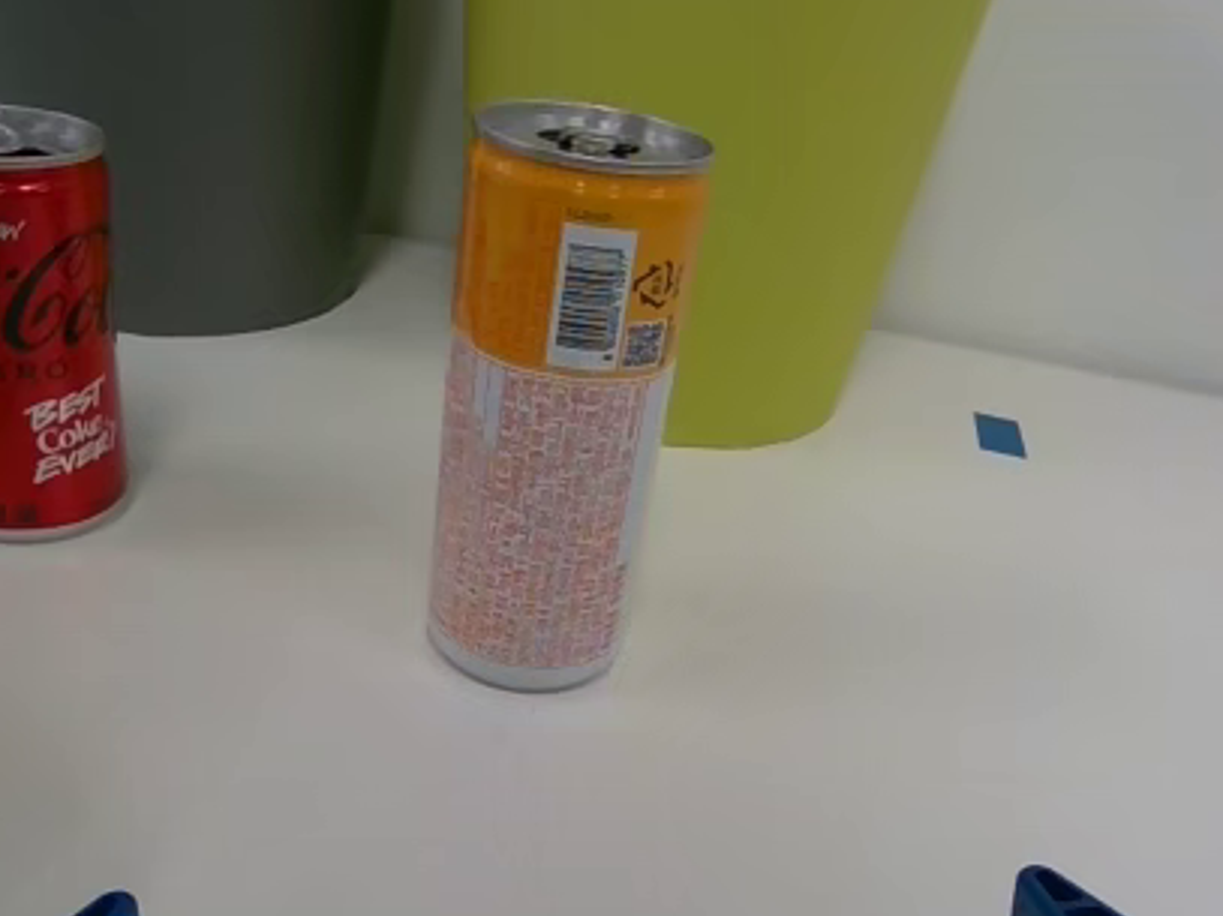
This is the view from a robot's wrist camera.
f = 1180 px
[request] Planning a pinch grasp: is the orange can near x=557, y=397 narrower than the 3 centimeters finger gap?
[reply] no
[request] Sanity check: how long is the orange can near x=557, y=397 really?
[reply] 13.9 centimeters
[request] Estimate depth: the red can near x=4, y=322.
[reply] 28.8 centimeters
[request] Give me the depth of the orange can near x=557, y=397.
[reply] 25.1 centimeters
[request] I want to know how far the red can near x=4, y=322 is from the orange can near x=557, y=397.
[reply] 14.3 centimeters
